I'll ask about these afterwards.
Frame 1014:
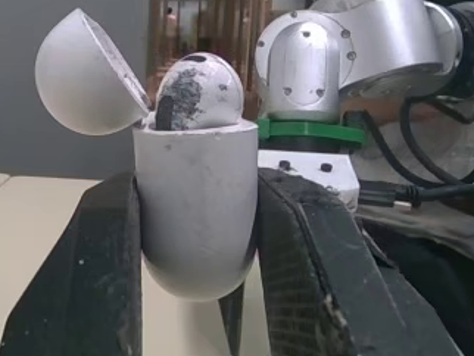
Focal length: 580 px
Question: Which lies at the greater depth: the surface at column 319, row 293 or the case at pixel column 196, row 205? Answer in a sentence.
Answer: Between the surface at column 319, row 293 and the case at pixel column 196, row 205, the more distant from the lens is the case at pixel column 196, row 205.

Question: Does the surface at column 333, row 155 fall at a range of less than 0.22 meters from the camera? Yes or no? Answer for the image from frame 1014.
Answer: no

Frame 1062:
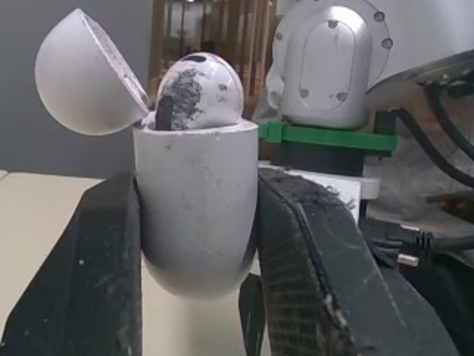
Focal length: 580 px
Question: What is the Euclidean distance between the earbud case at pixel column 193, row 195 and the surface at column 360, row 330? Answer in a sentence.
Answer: The direct distance between the earbud case at pixel column 193, row 195 and the surface at column 360, row 330 works out to 0.033 meters.

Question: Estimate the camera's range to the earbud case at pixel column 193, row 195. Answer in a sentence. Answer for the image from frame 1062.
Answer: Measured from the camera, the earbud case at pixel column 193, row 195 is 0.087 meters away.

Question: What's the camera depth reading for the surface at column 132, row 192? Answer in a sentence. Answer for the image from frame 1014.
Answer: The camera sees the surface at column 132, row 192 at a depth of 0.087 meters.

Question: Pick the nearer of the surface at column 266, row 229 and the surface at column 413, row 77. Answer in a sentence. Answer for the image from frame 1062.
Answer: Comparing the surface at column 266, row 229 with the surface at column 413, row 77, the nearer to the camera is the surface at column 266, row 229.

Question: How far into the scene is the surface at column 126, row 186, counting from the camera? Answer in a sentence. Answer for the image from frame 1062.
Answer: From the lens, the surface at column 126, row 186 is about 0.090 meters away.

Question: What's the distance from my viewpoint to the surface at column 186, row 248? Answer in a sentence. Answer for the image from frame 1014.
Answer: The surface at column 186, row 248 has a depth from the camera of 0.089 meters.

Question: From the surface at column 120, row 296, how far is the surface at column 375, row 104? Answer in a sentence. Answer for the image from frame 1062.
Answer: Going straight from the surface at column 120, row 296 to the surface at column 375, row 104 covers 0.263 meters.

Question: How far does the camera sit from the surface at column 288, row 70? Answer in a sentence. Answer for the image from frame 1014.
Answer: The surface at column 288, row 70 appears at a camera distance of 0.337 meters.

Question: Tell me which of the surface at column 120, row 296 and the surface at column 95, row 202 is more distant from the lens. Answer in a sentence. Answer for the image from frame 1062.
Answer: Comparing the surface at column 95, row 202 and the surface at column 120, row 296, the more distant object is the surface at column 95, row 202.

